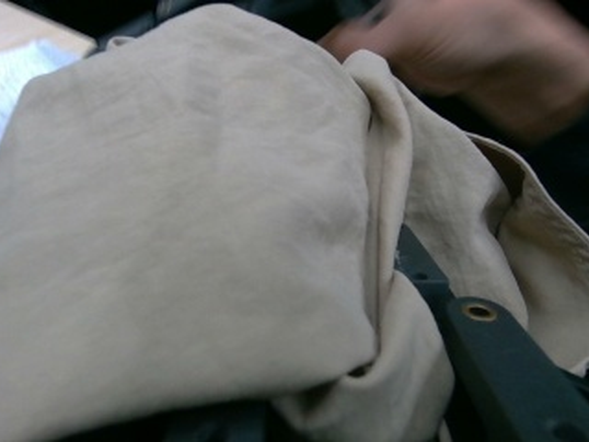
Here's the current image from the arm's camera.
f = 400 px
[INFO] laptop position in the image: Not in view
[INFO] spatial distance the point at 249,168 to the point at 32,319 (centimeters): 4.2
